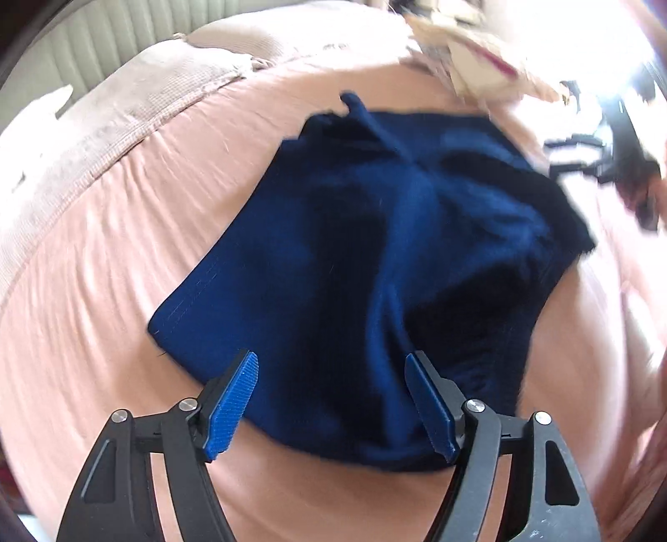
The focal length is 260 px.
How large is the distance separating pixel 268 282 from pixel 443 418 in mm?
156

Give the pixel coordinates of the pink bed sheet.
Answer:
(104, 292)

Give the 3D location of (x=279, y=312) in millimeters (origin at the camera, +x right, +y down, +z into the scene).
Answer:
(-37, 21, 184)

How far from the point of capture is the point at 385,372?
146 millimetres

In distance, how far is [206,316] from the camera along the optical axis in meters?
0.19

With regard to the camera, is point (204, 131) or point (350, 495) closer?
point (350, 495)

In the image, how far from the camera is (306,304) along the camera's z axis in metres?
0.18

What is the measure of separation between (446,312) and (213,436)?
156 millimetres

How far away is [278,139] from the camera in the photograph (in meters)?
0.26

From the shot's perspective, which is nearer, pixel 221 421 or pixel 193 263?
pixel 221 421

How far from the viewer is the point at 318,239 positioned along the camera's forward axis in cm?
19.8

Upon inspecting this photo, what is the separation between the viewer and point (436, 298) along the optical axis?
16.5cm

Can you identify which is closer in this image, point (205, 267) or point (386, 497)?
point (386, 497)

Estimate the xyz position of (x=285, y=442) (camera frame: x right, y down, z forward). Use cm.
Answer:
(-3.1, 10.8, 15.1)

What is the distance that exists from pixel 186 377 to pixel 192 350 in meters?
0.03

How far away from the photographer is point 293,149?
240 mm

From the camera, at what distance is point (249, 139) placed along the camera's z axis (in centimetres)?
26.7

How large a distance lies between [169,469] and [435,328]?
0.544 ft
